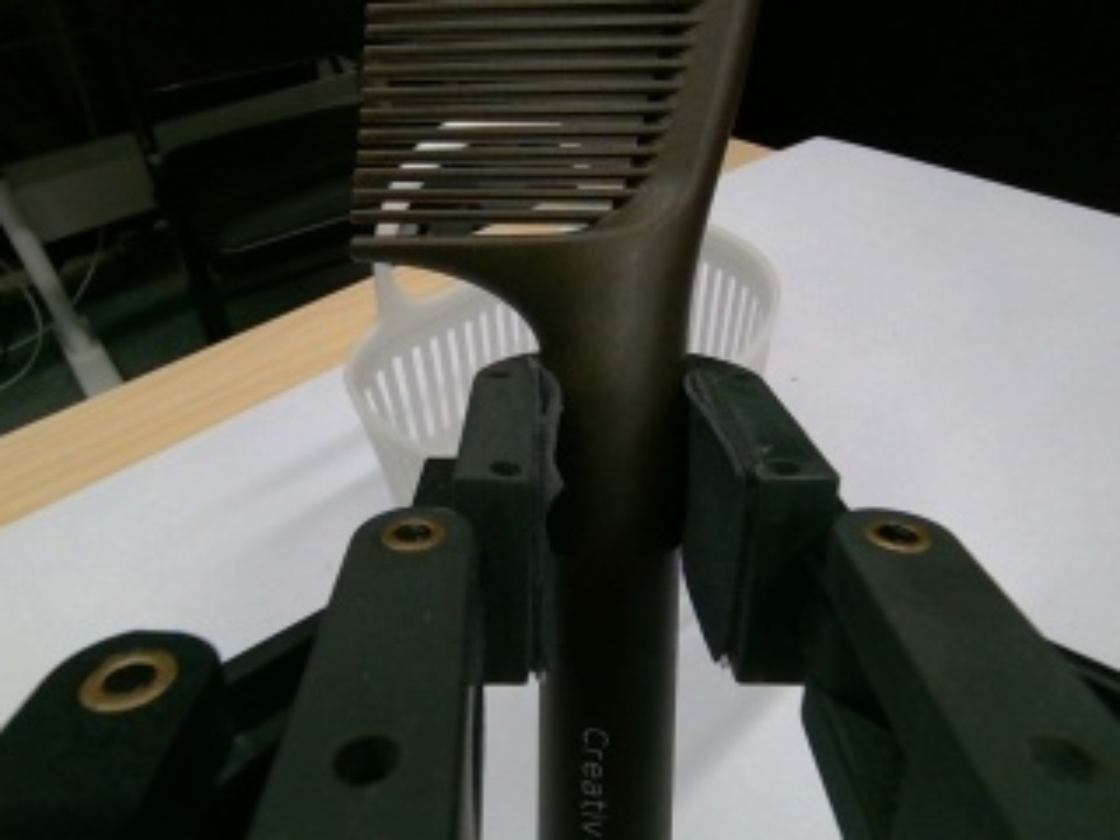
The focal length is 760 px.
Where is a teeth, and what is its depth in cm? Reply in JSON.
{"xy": [519, 92], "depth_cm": 10.0}
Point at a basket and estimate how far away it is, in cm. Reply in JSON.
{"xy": [442, 334], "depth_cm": 24.8}
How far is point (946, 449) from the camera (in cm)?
31.2
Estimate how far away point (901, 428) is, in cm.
32.2
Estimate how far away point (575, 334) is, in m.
0.098
